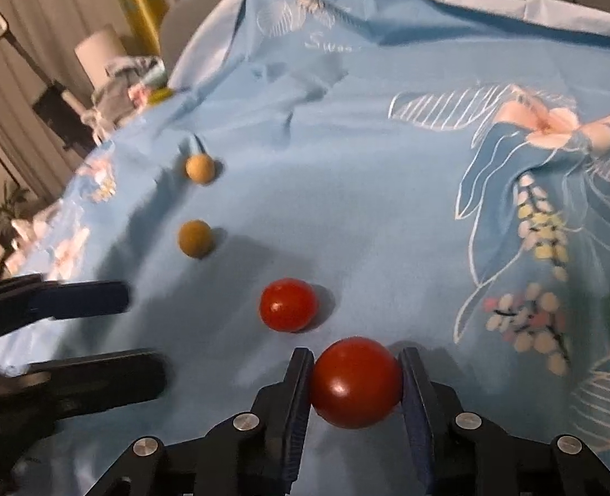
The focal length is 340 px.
**Question:** How much is the distance from the point at (248, 126) to the red tomato at (356, 383), in inches? Number only.
**Answer:** 10.0

**Question:** How do the point at (399, 101) and the red tomato at (356, 383) compare, which is closer to the camera?
**Answer:** red tomato at (356, 383)

**Question:** What's the camera's distance to the point at (248, 126), in inches? Number only.
**Answer:** 11.4

**Question:** What's the camera depth reading for the point at (342, 198), in inches? Number only.
**Answer:** 8.8

**Question:** Give the depth of the point at (312, 415) relative to the camera. Measure in inches. Number only.
**Answer:** 5.2

